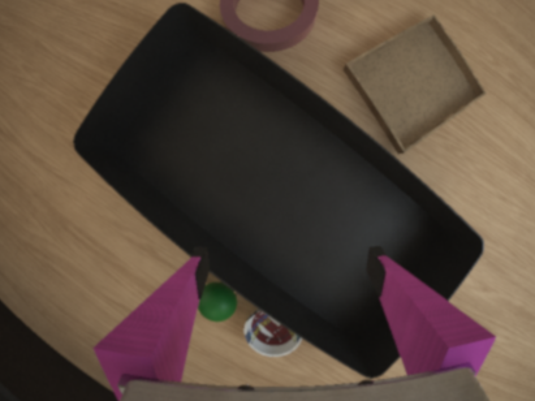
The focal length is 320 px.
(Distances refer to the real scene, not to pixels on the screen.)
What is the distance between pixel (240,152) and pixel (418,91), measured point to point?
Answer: 20.7 cm
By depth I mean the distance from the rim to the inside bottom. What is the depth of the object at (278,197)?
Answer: 8.3 cm
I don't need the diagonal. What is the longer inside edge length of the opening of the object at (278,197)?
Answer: 35.5 cm
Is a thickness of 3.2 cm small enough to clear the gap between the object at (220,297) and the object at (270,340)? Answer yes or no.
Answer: no
